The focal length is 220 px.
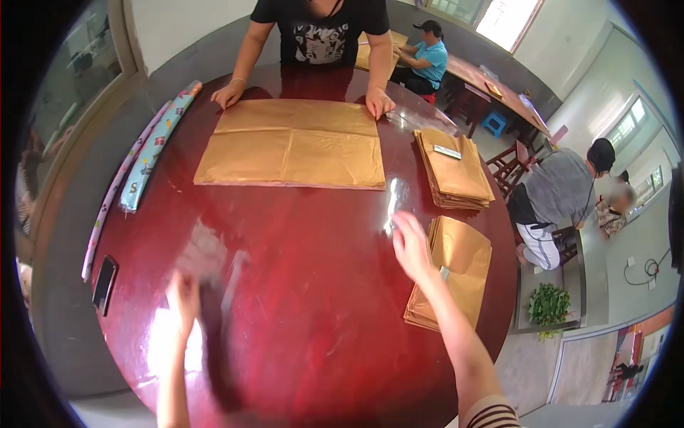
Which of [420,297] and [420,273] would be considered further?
[420,297]

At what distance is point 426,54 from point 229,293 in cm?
218.0

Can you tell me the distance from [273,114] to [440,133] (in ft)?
1.73

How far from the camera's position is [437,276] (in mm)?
366

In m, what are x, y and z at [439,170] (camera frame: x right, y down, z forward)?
(0.243, -0.128, 0.562)

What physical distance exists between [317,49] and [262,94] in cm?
28.0

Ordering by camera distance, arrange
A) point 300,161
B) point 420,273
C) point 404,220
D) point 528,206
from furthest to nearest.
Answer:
point 528,206 > point 300,161 > point 404,220 > point 420,273

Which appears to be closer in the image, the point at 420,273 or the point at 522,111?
the point at 420,273

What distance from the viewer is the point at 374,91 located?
0.66 meters

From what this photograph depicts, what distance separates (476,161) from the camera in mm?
592

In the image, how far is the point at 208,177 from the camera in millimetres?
464

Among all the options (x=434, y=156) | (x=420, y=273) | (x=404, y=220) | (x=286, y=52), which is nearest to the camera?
(x=420, y=273)

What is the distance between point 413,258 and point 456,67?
8.822 ft

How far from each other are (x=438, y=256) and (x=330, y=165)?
344mm

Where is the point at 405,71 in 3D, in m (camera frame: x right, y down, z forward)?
(0.592, -1.610, 1.984)

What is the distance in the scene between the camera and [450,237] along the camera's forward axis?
495 mm

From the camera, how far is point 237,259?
0.41 meters

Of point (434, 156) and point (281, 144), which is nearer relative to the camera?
point (281, 144)

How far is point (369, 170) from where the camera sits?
0.56 metres

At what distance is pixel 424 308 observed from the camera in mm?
415

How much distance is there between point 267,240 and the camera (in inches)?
17.51

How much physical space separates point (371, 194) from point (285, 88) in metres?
0.70

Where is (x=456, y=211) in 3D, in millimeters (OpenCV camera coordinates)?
(313, -17, 602)
